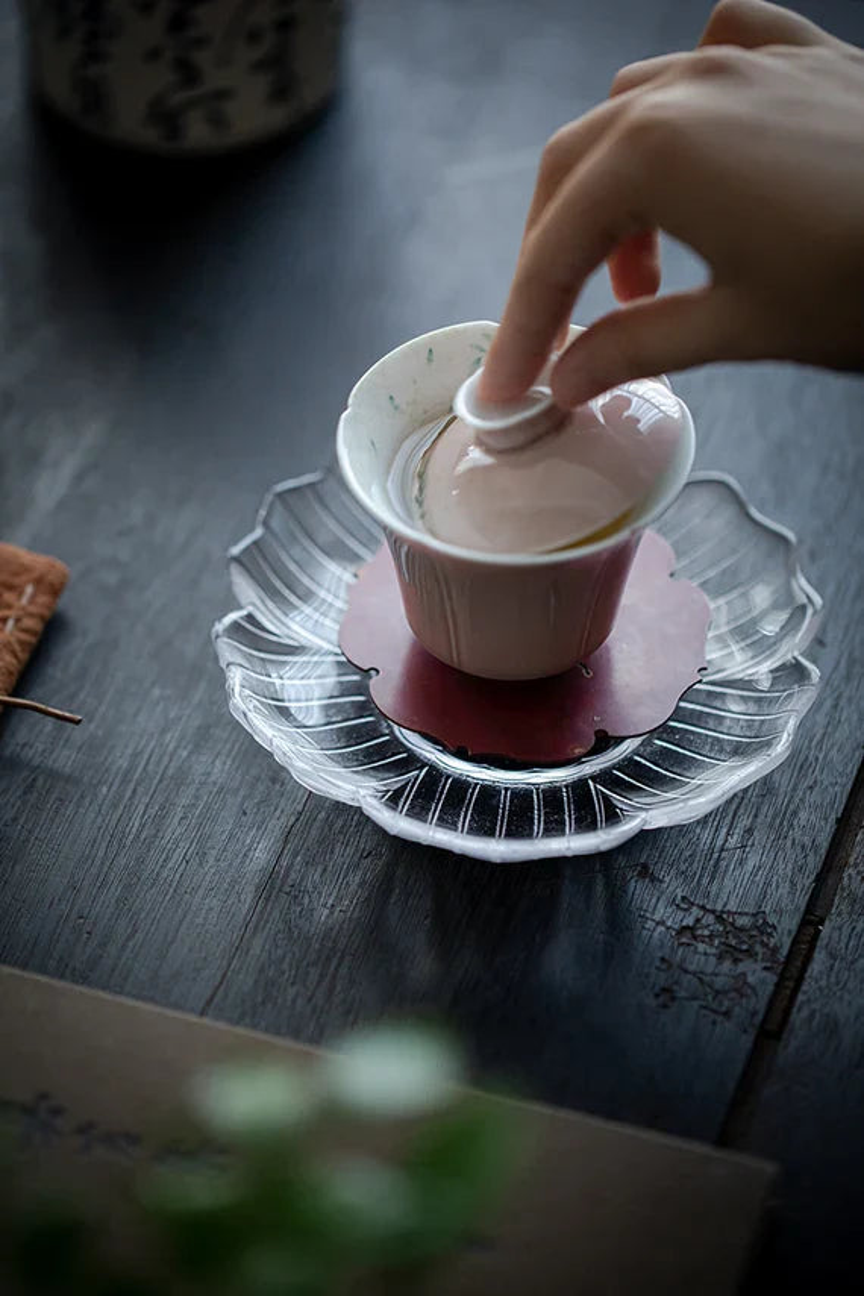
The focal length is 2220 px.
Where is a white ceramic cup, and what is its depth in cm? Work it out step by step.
Location: (473, 582)
Edges: (379, 361), (582, 658)
Size in the image = sqrt((582 - 379)**2 + (658 - 361)**2) = 360 px
True size ~ 9.5 cm
Depth = focal length * true size / size in the image = 2220 * 9.5 / 360 = 58.6 cm
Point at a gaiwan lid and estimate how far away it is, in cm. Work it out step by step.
Location: (550, 469)
Edges: (414, 505), (690, 429)
Size in the image = sqrt((690 - 414)**2 + (505 - 429)**2) = 286 px
True size ~ 7.3 cm
Depth = focal length * true size / size in the image = 2220 * 7.3 / 286 = 56.7 cm
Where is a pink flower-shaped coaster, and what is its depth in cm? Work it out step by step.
Location: (540, 704)
Edges: (355, 664), (704, 661)
Size in the image = sqrt((704 - 355)**2 + (664 - 661)**2) = 349 px
True size ~ 9.7 cm
Depth = focal length * true size / size in the image = 2220 * 9.7 / 349 = 61.7 cm
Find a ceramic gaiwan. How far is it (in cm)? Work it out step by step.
Location: (507, 502)
Edges: (364, 375), (619, 602)
Size in the image = sqrt((619 - 364)**2 + (602 - 375)**2) = 341 px
True size ~ 8.8 cm
Depth = focal length * true size / size in the image = 2220 * 8.8 / 341 = 57.3 cm
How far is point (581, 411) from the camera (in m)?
0.57
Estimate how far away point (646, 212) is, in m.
0.53
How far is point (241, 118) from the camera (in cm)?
84.0
